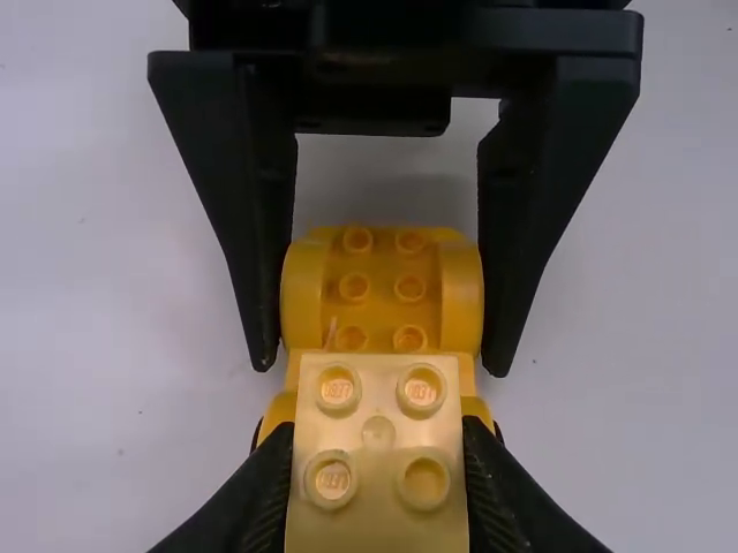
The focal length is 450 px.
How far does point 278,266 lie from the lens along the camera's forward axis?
12.2 cm

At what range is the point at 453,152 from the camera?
18.4 centimetres

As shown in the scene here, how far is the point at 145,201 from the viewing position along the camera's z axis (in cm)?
17.6

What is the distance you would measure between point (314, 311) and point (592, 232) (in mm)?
110

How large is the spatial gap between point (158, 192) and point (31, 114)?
0.082 meters

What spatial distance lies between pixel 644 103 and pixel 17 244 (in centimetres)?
26.2

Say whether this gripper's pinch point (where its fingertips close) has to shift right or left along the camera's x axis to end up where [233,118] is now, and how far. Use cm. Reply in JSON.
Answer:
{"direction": "left", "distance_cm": 3.1}

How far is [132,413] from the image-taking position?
13.8 cm

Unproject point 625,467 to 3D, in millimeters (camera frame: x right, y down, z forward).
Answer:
(71, 54, 128)

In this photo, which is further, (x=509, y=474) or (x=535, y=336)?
(x=535, y=336)

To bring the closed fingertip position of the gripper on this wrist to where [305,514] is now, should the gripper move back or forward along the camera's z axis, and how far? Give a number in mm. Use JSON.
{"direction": "back", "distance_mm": 17}

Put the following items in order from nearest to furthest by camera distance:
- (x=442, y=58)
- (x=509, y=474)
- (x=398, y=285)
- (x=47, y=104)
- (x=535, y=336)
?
1. (x=509, y=474)
2. (x=442, y=58)
3. (x=398, y=285)
4. (x=535, y=336)
5. (x=47, y=104)

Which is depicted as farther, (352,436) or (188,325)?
(188,325)

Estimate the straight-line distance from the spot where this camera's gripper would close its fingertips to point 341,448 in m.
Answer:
0.015

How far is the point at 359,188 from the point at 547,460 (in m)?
0.115

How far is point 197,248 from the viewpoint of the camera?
16.5 cm

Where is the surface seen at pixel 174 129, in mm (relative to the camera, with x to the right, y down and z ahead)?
(-43, -32, 94)

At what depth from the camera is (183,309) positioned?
6.06 inches

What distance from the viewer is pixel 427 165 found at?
7.14 inches

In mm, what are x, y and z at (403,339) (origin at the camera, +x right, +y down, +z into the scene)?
(6, 15, 118)

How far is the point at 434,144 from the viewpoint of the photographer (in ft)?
0.612

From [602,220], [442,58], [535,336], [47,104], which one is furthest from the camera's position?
[47,104]

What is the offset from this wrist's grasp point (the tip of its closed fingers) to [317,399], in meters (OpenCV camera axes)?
(-0.012, -0.012, -0.009)

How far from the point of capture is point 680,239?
164 mm

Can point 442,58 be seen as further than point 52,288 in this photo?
No

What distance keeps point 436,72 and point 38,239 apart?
161 millimetres

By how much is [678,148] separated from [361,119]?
140mm
